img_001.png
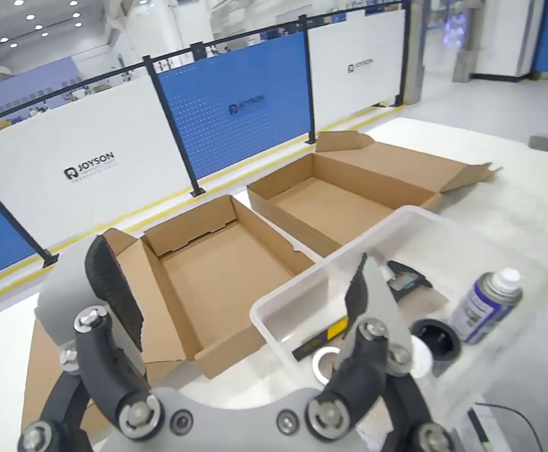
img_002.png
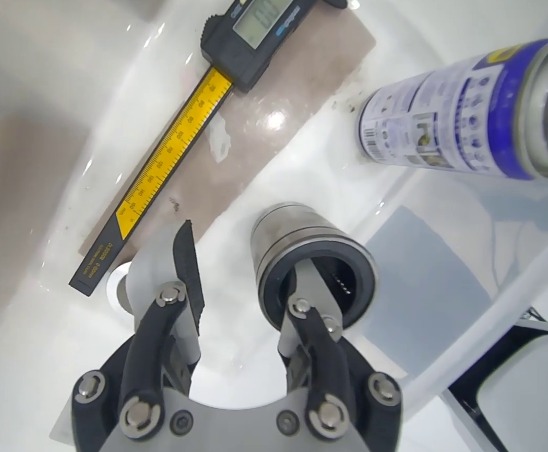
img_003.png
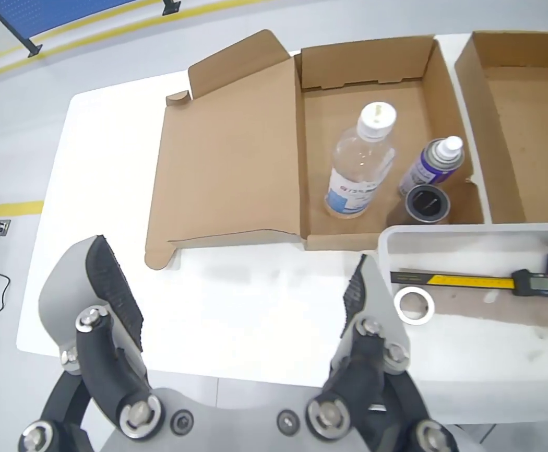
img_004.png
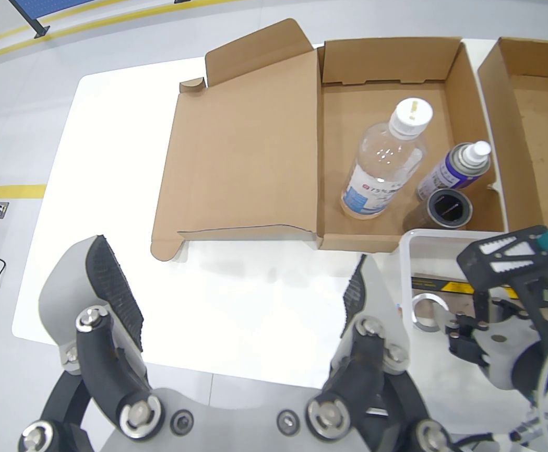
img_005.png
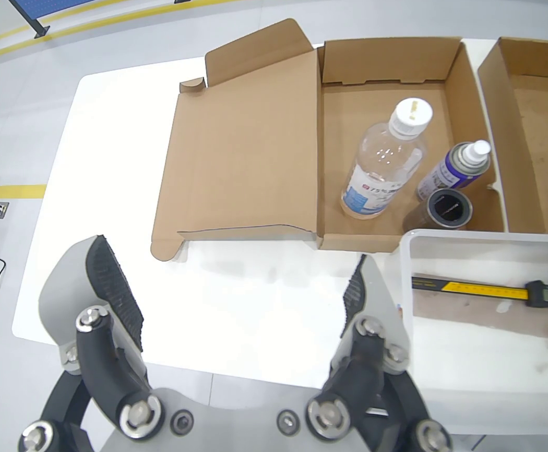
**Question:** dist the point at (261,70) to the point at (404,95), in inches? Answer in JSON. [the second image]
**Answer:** {"result_in": 2.7}

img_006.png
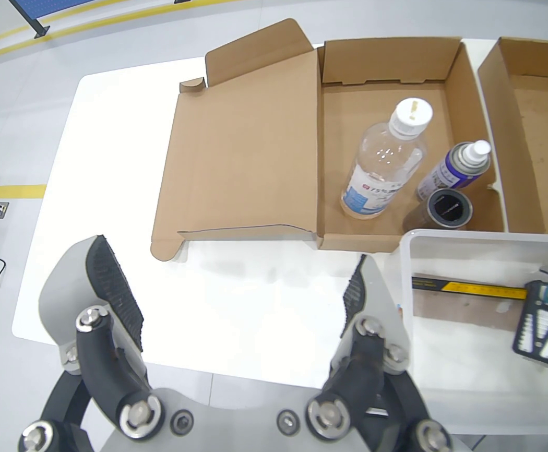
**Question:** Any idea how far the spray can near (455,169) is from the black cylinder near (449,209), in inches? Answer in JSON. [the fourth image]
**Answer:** {"result_in": 1.9}

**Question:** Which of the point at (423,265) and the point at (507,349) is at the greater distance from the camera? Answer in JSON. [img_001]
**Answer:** {"result": "point at (423,265)"}

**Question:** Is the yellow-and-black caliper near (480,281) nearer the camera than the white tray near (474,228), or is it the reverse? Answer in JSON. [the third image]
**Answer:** {"result": "white tray"}

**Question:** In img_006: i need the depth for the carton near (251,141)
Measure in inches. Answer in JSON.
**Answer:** {"result_in": 16.0}

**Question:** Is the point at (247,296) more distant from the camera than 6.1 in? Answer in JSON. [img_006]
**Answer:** {"result": true}

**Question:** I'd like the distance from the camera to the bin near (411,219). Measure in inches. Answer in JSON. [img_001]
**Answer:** {"result_in": 15.9}

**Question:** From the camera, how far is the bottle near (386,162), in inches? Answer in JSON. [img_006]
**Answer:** {"result_in": 10.4}

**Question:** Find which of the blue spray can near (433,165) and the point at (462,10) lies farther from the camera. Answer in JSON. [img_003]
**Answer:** {"result": "point at (462,10)"}

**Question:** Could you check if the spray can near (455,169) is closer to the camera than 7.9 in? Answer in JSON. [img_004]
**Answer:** {"result": false}

